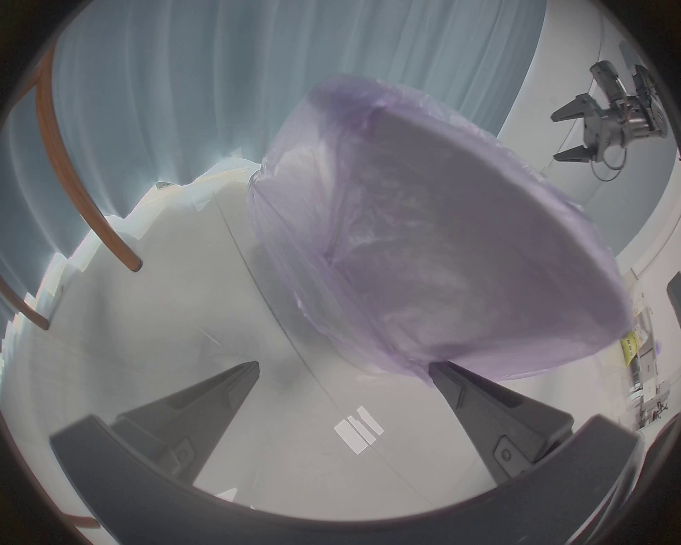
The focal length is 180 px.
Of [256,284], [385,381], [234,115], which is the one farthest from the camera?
[234,115]

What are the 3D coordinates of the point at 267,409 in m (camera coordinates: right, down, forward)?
(-0.084, 0.157, 0.174)

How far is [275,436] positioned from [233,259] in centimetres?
26.2

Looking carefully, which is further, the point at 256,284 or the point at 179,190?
the point at 179,190

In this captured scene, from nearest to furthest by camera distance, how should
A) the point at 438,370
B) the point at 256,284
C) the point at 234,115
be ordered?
the point at 438,370, the point at 256,284, the point at 234,115

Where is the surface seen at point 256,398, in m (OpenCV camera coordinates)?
(-0.098, 0.147, 0.178)

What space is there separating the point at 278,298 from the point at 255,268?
6.7cm

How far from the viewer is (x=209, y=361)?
188mm

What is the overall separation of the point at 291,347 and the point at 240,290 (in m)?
0.115

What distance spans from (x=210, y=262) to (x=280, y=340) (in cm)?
17.8

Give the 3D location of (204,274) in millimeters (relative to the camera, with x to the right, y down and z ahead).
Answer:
(-217, 2, 254)

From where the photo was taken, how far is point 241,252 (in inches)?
11.44

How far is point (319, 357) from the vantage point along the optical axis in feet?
0.728

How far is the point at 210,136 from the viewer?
321 mm

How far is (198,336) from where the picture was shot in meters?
0.201

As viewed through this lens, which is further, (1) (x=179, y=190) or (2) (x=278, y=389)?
(1) (x=179, y=190)

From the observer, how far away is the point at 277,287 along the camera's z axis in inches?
10.56

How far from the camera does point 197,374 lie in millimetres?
174

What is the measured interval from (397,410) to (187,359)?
0.279m

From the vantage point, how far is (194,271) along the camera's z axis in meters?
0.253

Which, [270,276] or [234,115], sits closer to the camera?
[270,276]

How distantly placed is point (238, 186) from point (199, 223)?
0.488ft

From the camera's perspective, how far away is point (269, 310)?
24.5 cm
